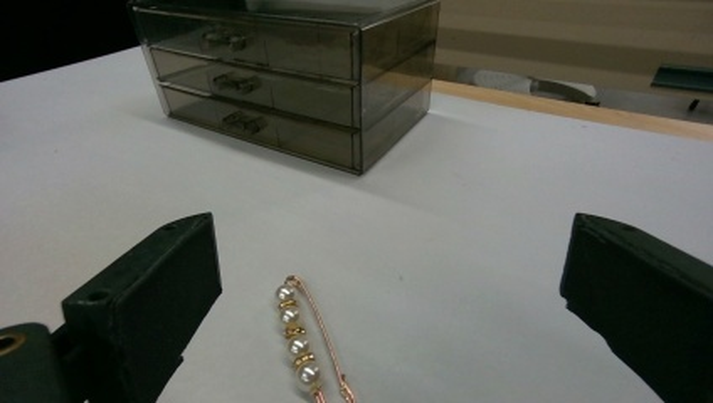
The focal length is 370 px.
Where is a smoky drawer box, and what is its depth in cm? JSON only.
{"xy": [290, 71], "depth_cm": 25.8}
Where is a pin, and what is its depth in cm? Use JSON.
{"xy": [301, 346], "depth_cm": 16.0}
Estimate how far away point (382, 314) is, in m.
0.178
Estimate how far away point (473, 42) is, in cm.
131.9
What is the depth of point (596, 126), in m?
0.331
